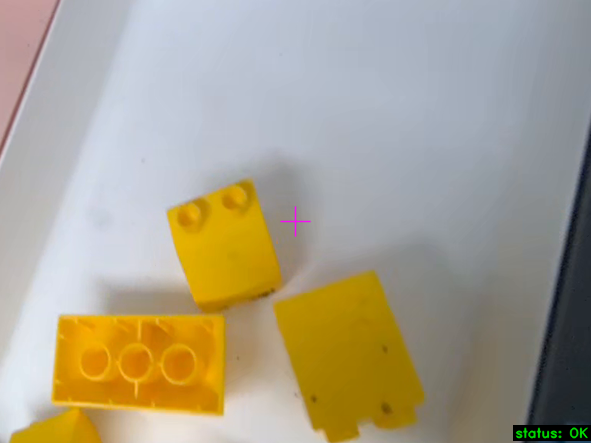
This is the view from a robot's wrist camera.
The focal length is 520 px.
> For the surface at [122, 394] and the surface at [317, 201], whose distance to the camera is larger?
The surface at [317, 201]
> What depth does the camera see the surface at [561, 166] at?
Roughly 17.7cm
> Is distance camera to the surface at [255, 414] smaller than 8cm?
No
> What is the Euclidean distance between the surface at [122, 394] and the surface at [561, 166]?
Roughly 14.4cm
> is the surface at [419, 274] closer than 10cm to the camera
No
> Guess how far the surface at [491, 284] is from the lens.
Roughly 19.7cm
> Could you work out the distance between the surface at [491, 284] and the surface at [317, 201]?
Roughly 6.2cm
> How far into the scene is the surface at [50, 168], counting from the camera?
Roughly 21.0cm
